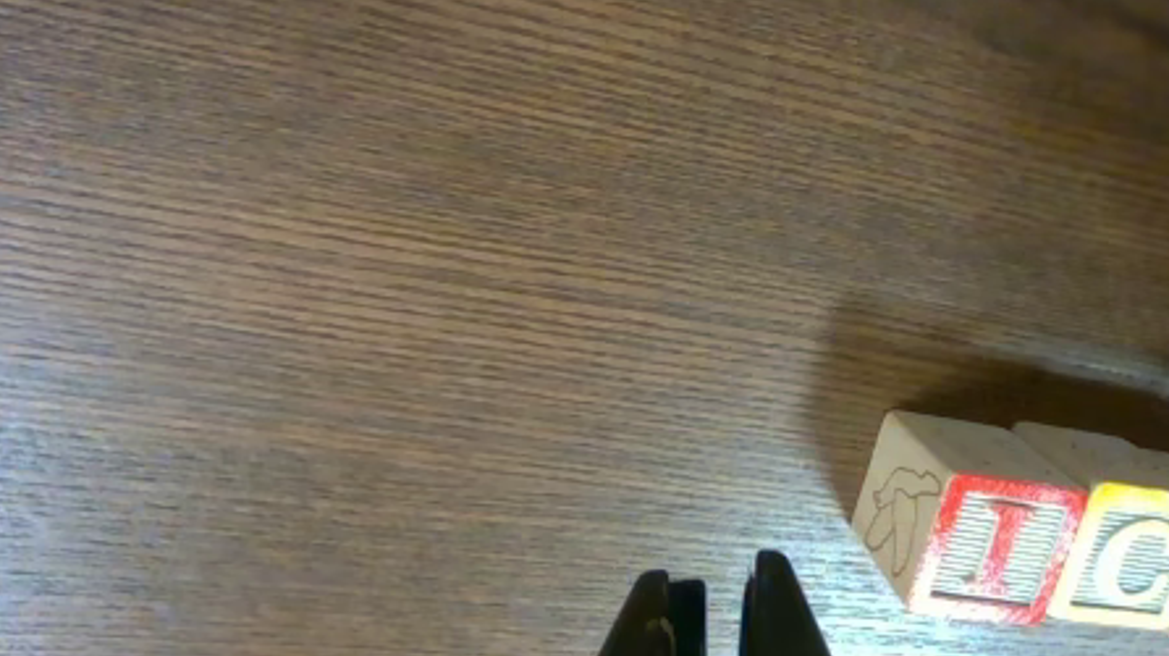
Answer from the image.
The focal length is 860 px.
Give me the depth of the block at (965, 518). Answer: About 0.155 m.
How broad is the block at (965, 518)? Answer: About 0.040 m.
